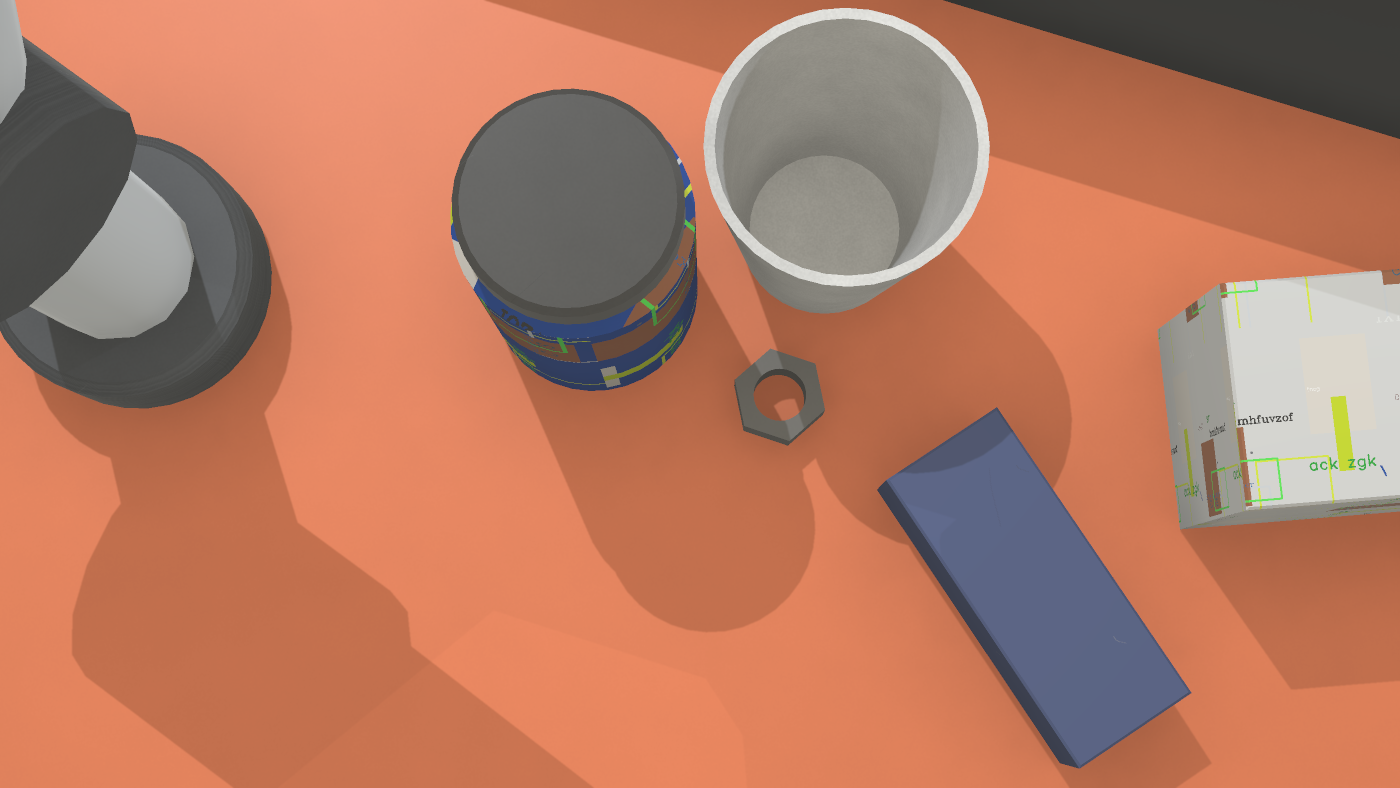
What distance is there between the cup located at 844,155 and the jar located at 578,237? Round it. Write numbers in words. Fifteen centimetres
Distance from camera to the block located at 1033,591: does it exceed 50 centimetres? Yes
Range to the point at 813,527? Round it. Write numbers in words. Sixty-three centimetres
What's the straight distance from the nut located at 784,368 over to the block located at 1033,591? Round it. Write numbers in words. Ten centimetres
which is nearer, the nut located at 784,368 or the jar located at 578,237 The jar
